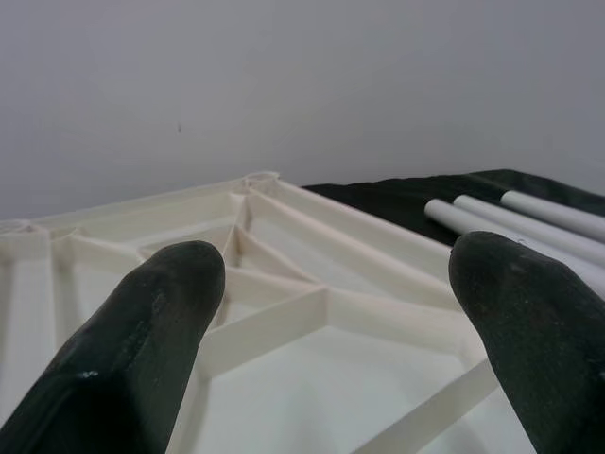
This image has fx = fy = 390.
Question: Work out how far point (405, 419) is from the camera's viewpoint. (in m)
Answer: about 0.173 m

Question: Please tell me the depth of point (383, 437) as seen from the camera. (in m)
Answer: about 0.166 m

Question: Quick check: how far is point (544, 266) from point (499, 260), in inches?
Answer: about 0.4 in

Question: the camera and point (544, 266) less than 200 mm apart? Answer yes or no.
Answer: yes

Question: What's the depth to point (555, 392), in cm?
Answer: about 6.3 cm

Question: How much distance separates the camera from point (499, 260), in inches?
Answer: about 3.2 in

